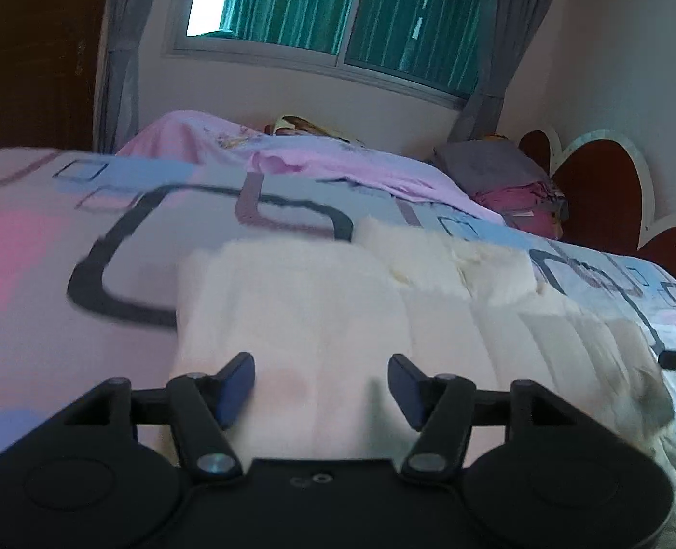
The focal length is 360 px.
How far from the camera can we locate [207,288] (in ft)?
0.78

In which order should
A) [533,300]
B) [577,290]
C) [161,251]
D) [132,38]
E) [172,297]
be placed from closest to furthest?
[172,297], [161,251], [533,300], [577,290], [132,38]

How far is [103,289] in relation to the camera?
0.25 meters

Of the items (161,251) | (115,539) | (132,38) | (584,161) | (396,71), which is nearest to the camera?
(115,539)

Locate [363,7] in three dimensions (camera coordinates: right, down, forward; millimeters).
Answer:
(140, -1376, 1499)

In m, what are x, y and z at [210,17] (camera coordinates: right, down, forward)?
(-0.637, -1.309, 1.412)

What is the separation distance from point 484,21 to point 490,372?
2082mm

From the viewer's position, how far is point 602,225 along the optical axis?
4.361ft

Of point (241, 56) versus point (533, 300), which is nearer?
point (533, 300)

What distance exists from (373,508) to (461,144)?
6.372ft

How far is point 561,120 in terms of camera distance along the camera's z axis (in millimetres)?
1658

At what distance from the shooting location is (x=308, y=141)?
31.04 inches

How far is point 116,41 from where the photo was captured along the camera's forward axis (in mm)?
1170

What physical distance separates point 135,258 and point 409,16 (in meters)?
1.94

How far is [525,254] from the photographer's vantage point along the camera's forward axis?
412 millimetres

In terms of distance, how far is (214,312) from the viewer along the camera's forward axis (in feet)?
0.72

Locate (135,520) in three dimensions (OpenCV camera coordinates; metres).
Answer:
(-0.032, 0.039, 0.040)

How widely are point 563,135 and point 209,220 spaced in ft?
6.67

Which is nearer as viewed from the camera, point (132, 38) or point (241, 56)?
point (132, 38)

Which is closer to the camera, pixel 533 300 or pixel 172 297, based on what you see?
pixel 172 297

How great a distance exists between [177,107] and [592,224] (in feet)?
6.83

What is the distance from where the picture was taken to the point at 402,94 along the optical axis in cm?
175.2

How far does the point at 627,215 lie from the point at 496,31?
1179 millimetres
